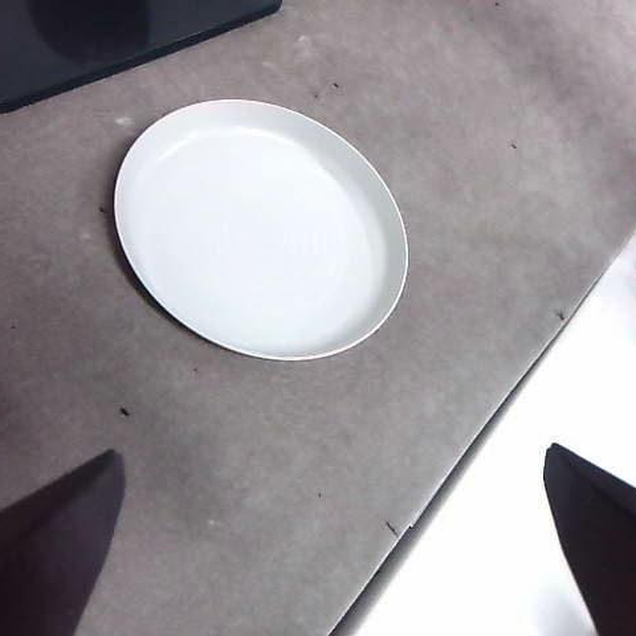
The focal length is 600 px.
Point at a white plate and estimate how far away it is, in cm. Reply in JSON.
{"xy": [261, 225], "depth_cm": 38.7}
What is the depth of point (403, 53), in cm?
52.3
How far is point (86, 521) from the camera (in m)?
0.106
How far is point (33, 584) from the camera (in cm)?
9.2
